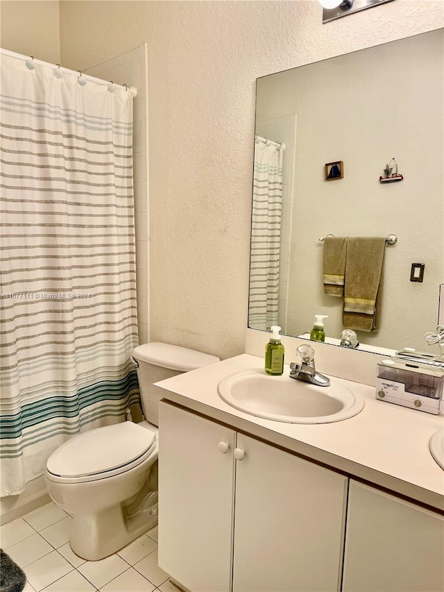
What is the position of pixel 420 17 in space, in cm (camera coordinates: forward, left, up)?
(115, -57, 81)

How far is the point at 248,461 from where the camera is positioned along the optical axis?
109 centimetres

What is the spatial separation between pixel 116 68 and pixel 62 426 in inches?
70.2

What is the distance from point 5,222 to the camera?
1573mm

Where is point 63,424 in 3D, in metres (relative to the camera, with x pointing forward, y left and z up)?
(1.81, 0.72, -0.58)

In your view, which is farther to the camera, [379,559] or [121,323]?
[121,323]

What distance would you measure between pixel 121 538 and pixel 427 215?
1.65m

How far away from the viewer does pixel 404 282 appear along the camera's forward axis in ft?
4.05

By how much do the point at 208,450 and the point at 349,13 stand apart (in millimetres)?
1428

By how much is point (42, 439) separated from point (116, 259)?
872 mm

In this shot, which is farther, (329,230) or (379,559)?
(329,230)

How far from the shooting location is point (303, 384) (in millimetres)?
1298

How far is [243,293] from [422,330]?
698 mm

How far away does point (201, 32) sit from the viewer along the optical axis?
5.53 ft

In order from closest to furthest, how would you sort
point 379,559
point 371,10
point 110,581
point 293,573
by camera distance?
point 379,559, point 293,573, point 371,10, point 110,581

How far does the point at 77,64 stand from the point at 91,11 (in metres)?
0.27

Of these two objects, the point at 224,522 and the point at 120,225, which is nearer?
the point at 224,522

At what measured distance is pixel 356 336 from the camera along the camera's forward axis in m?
1.35

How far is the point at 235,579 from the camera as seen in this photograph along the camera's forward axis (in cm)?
117

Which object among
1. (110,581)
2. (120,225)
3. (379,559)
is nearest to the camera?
(379,559)

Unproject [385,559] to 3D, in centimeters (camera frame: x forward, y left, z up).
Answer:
(86, -35, -57)

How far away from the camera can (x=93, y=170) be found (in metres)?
1.84

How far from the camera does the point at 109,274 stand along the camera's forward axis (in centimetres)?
194
